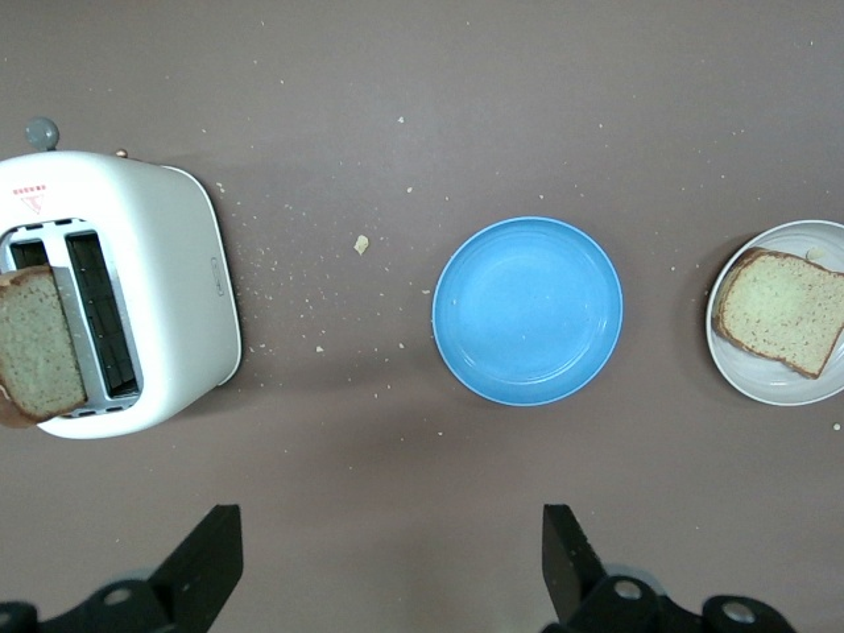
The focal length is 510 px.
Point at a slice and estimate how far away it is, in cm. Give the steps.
Location: (778, 302)
Opposite edges: (761, 355), (803, 258)
Size in the image = √((803 - 761)² + (355 - 258)²) = 106 px
Real size ≈ 10.8 cm
Depth = focal length · real size / size in the image = 510 · 10.8 / 106 = 52.0 cm
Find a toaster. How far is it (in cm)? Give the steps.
Location: (124, 230)
Opposite edges: (87, 153), (150, 425)
Size in the image = √((150 - 87)² + (425 - 153)²) = 279 px
Real size ≈ 21.1 cm
Depth = focal length · real size / size in the image = 510 · 21.1 / 279 = 38.6 cm
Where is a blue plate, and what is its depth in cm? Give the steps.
Location: (529, 293)
Opposite edges: (433, 311), (621, 311)
Size in the image = 621 - 433 = 188 px
Real size ≈ 19.8 cm
Depth = focal length · real size / size in the image = 510 · 19.8 / 188 = 53.7 cm
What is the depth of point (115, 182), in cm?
37.5
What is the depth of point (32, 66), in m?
0.503
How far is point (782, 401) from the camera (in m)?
0.555
